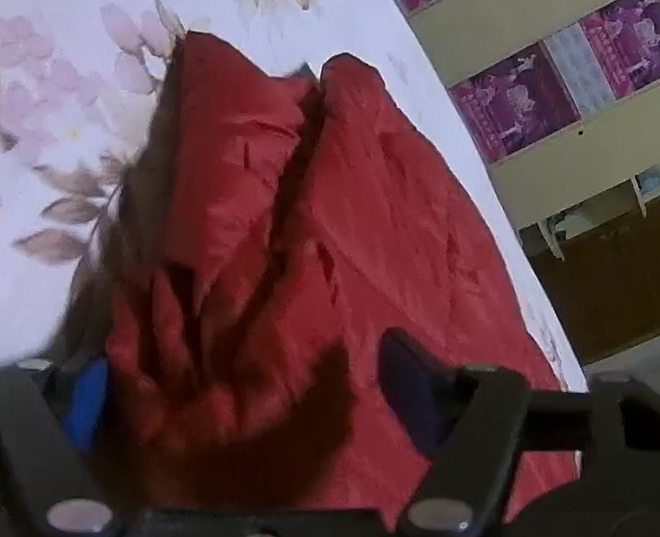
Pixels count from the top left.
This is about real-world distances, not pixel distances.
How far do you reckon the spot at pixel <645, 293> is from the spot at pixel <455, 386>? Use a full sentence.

The distance from the spot at pixel <645, 293> to the spot at pixel <455, 386> is 3.32 metres.

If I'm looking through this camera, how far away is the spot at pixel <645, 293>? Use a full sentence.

The distance between the lens and the spot at pixel <645, 293> is 2.97 metres.

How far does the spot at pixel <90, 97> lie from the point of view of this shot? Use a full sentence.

Judging by eye, the spot at pixel <90, 97> is 0.17 metres from the camera.

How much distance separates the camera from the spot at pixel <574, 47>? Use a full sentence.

The camera depth at the spot at pixel <574, 47> is 2.29 metres.

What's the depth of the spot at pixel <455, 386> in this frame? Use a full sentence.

From the viewpoint of this photo, the spot at pixel <455, 386> is 0.11 metres away.

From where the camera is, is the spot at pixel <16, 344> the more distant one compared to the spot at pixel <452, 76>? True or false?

False

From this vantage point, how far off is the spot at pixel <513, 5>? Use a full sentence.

Judging by eye, the spot at pixel <513, 5> is 2.29 metres from the camera.

